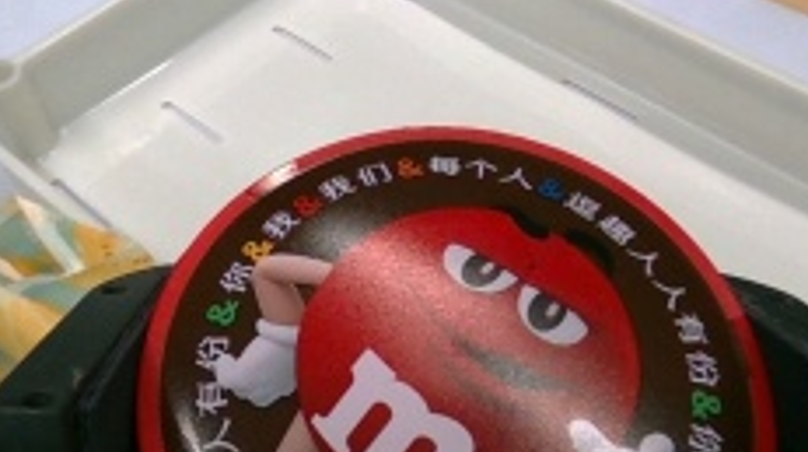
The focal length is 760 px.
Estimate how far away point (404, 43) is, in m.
0.329
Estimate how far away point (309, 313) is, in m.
0.084
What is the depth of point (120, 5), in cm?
29.5
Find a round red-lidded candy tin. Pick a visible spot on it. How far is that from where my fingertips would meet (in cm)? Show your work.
Where the fingertips would meet: pixel (426, 334), depth ≈ 11.2 cm
Round red-lidded candy tin: pixel (456, 422), depth ≈ 7.8 cm
Ahead = object depth - fingertip depth = 7.8 - 11.2 = -3.4 cm
Right of the fingertips ≈ 0.0 cm
Down from the fingertips ≈ 0.7 cm
Total distance = √(ahead² + right² + down²) = √((-3.4)² + 0.0² + 0.7²) = 3.5 cm
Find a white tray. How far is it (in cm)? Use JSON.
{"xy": [355, 19], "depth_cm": 33.8}
